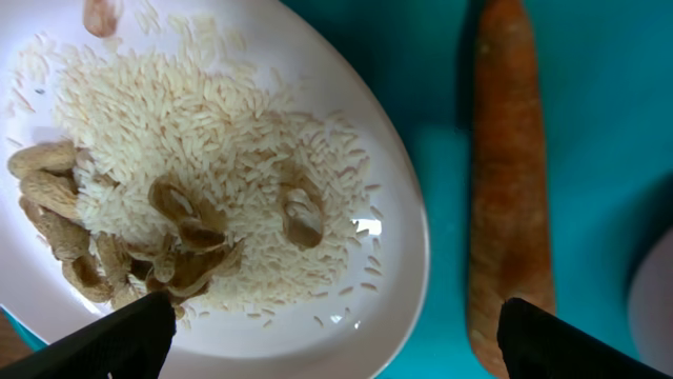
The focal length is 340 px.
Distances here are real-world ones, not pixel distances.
range the spot at pixel [280, 93] to the spot at pixel [129, 354]: 8.0 centimeters.
viewer distance to the spot at pixel [188, 120]: 10.9 centimeters.
the spot at pixel [129, 354] range from camera: 7.7 centimeters.
distance camera to the spot at pixel [280, 93]: 10.7 centimeters.
distance from camera to the spot at pixel [602, 281]: 12.3 centimeters.
